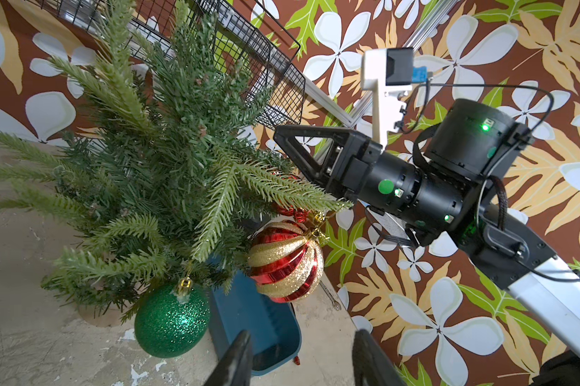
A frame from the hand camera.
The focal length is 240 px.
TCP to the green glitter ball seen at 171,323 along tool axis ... 6.4 cm
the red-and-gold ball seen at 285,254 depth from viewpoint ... 22.1 cm
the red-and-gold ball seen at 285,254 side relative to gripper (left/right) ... left
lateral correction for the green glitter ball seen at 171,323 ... left
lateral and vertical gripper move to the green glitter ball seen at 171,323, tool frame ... left by 10.2 cm; down by 6.8 cm
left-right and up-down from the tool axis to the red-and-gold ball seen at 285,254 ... left by 1.7 cm; down by 4.6 cm
